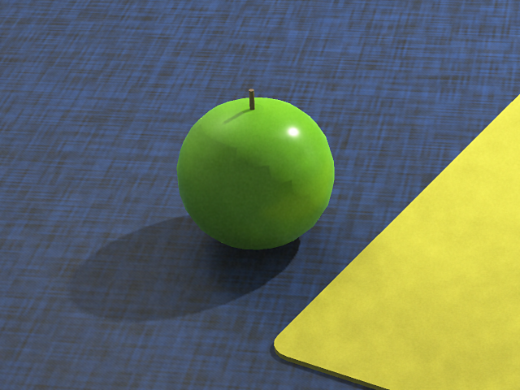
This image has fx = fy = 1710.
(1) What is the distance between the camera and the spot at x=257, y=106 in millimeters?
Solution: 826 millimetres
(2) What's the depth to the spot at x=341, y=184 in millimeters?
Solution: 900 millimetres
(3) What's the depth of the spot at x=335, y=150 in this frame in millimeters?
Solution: 931 millimetres
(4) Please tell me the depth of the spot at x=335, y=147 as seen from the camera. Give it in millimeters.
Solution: 935 millimetres
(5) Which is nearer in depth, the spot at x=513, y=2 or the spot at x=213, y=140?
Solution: The spot at x=213, y=140
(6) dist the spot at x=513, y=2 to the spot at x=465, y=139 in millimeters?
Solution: 184 millimetres
